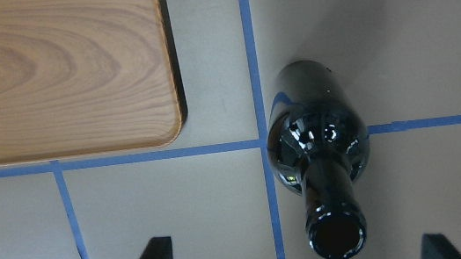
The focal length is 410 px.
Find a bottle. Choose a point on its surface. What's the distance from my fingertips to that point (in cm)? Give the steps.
Where the fingertips would meet: at (294, 245), depth ≈ 16.0 cm
Bottle: at (318, 137), depth ≈ 26.4 cm
Forward = object depth - fingertip depth = 26.4 - 16.0 = 10.4 cm
Right of the fingertips ≈ 2.3 cm
Down from the fingertips ≈ -3.3 cm
Total distance = sqrt(forward^2 + right^2 + down^2) = sqrt(10.4^2 + 2.3^2 + (-3.3)^2) = 11.2 cm
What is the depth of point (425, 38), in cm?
40.9
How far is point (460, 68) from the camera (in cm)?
41.7
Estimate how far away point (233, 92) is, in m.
0.434
